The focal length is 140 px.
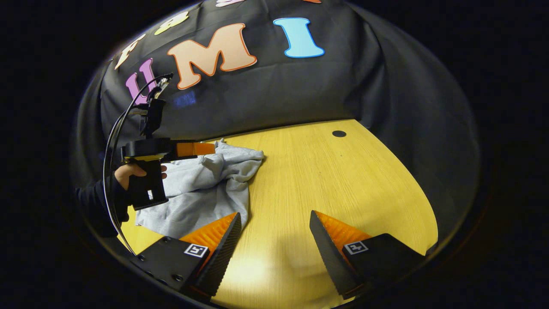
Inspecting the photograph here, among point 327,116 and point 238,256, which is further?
point 327,116

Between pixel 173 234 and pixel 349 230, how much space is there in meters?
0.37

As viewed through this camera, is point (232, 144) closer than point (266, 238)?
No

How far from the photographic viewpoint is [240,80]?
48.0 cm

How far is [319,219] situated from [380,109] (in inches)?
28.79

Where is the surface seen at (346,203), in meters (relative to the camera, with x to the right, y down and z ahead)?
(0.152, 0.110, 0.252)

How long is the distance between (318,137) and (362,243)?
18.79 inches

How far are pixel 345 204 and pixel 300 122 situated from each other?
1.558 ft

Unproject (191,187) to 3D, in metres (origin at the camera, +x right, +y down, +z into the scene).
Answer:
(-0.243, 0.098, 0.339)

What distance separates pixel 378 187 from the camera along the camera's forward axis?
0.835ft

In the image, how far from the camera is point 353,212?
0.747ft

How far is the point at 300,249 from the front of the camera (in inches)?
7.55

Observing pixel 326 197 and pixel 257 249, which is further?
pixel 326 197

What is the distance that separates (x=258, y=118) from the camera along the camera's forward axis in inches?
23.50

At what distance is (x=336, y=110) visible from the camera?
56.6cm

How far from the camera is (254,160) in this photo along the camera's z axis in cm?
41.2

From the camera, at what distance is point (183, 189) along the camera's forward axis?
0.34 metres

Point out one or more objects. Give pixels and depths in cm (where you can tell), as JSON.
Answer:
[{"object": "dark sleeve", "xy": [96, 202]}, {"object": "bench", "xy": [326, 180], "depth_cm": 32.0}]
